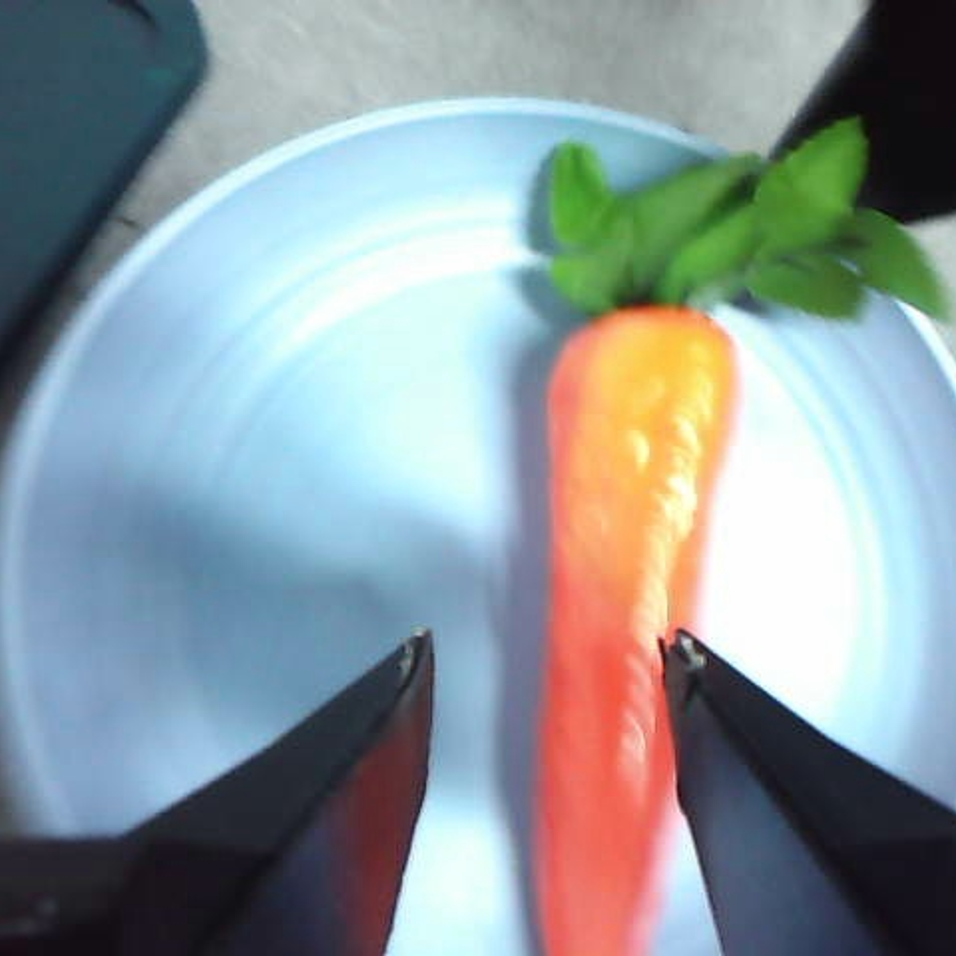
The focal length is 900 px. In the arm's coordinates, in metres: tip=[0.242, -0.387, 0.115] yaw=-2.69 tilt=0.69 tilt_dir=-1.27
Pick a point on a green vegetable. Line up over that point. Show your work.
Green vegetable: pixel (779, 230)
Spot straight below the gripper: (510, 709)
Error right in the picture ≈ 0.063 m
Error up in the picture ≈ 0.113 m
Picture right, in the arm's axes = (cos(yaw), sin(yaw)) = (cos(-2.69), sin(-2.69)) = (-0.900, -0.436)
Picture up, in the arm's axes = (-sin(yaw), cos(yaw)) = (0.436, -0.900)
Move = error right × picture right + error up × picture up = 0.063 × (-0.900, -0.436) + 0.113 × (0.436, -0.900) = (-0.007, -0.129) m
Goal = tip + move = (0.242, -0.387) + (-0.007, -0.129) = (0.235, -0.516) m
Distance to move = √((-0.007)² + (-0.129)²) = 0.129 m
Lined up before the move (within 0.02 m)? 0.129 ≥ 0.02, so no
